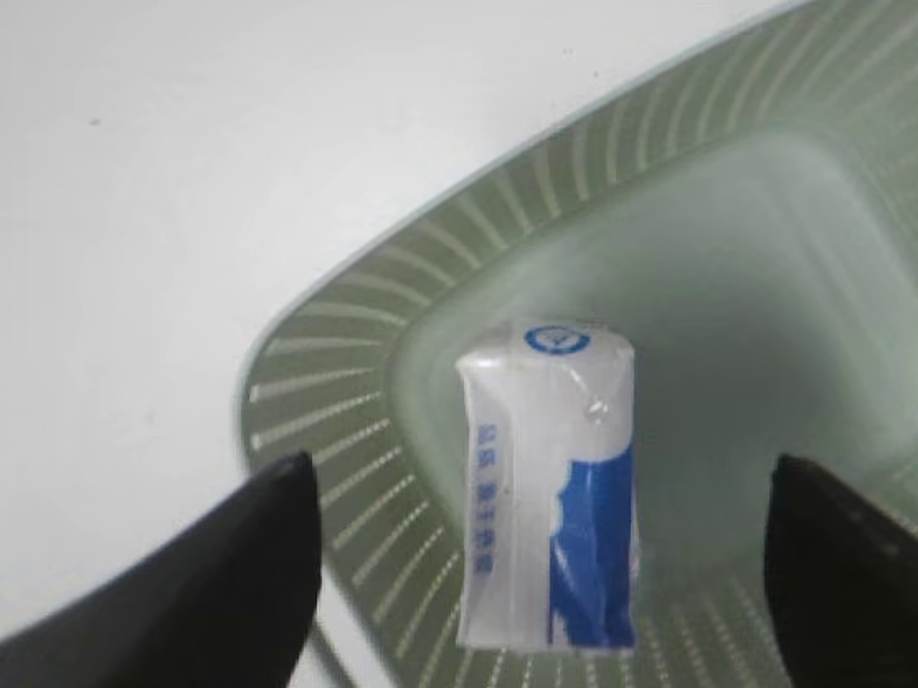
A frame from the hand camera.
Prompt: What's the grasp width for the milk at (547, 490)?
A: 56 mm
B: 35 mm
Response: B: 35 mm

Prompt: What is the distance between the camera and the basket at (790, 127)?
A: 266 mm
B: 418 mm
Response: A: 266 mm

Prompt: What's the overall length of the milk at (547, 490)?
A: 22 mm
B: 39 mm
C: 69 mm
D: 12 mm
Response: C: 69 mm

